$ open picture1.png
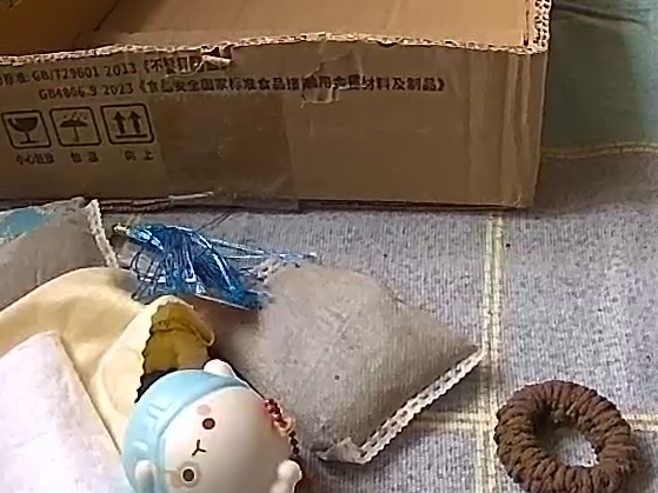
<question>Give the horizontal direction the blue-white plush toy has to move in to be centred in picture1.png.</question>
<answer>right</answer>
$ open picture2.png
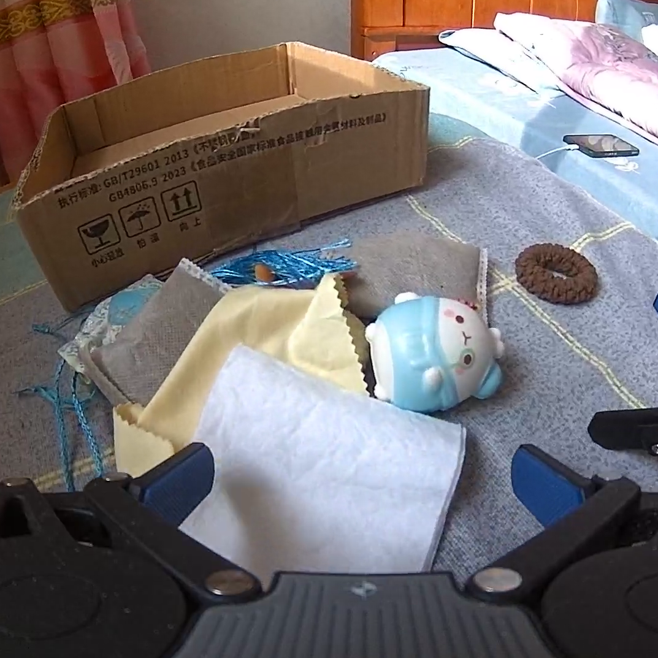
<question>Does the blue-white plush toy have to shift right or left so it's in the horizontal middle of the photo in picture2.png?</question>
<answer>left</answer>
